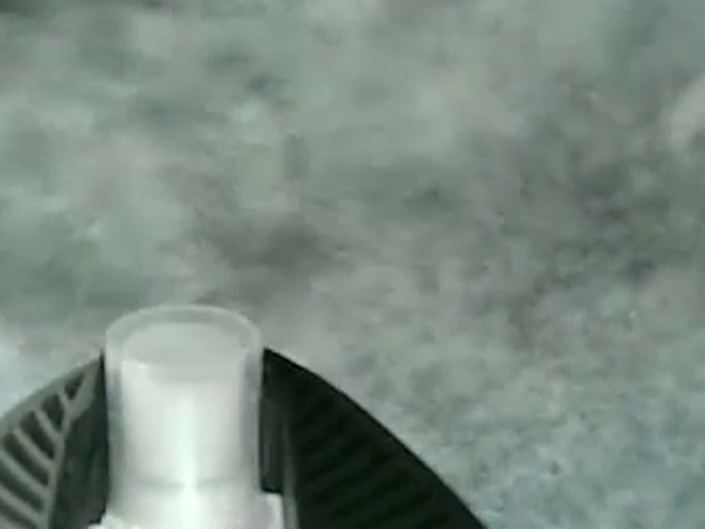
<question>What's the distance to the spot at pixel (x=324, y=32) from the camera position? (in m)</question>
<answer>0.111 m</answer>
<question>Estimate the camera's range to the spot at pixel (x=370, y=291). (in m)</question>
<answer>0.132 m</answer>
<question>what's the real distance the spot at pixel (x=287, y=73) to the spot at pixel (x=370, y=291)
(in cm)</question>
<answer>3.4 cm</answer>
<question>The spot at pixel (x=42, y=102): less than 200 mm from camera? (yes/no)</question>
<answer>yes</answer>
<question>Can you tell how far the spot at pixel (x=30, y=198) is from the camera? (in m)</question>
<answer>0.117 m</answer>
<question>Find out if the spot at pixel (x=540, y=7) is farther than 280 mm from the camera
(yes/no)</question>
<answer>no</answer>
